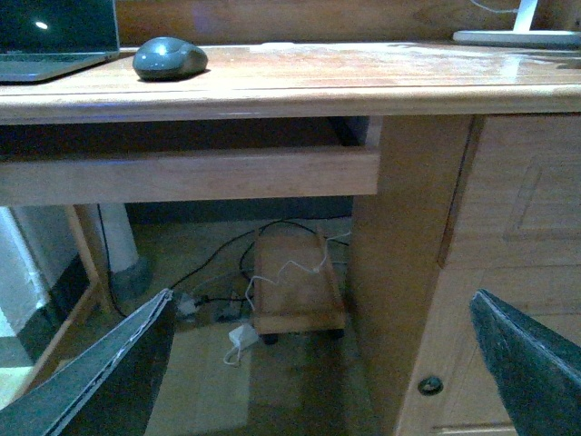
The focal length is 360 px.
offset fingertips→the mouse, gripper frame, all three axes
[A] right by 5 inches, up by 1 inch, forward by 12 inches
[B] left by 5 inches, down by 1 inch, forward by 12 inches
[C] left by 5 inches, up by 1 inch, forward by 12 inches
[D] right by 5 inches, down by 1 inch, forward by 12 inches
C
